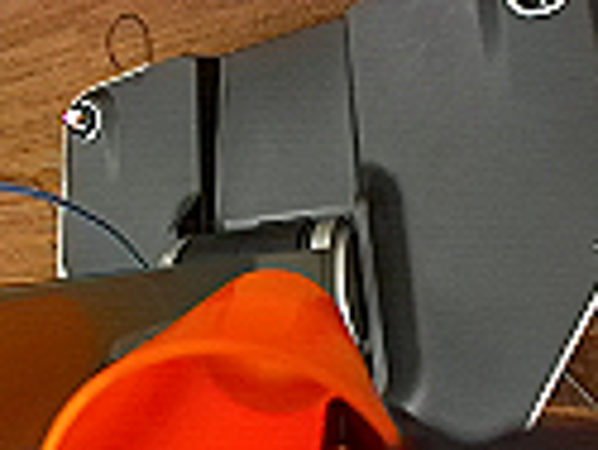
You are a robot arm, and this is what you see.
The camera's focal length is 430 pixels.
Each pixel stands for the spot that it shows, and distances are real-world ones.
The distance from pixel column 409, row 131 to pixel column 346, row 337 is 0.315 metres.
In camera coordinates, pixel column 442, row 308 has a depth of 0.370 metres.
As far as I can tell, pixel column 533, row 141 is 0.370 metres from the camera.
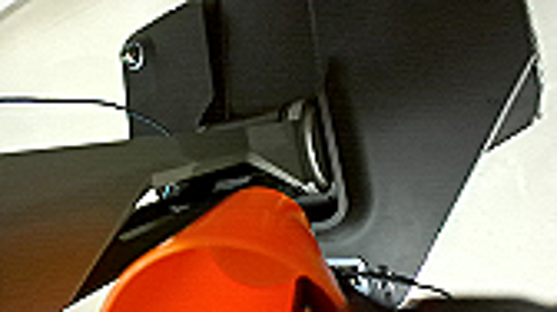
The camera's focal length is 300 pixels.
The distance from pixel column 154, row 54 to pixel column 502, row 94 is 0.554 metres.
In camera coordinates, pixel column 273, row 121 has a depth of 0.355 metres.
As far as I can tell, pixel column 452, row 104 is 0.347 metres from the camera.
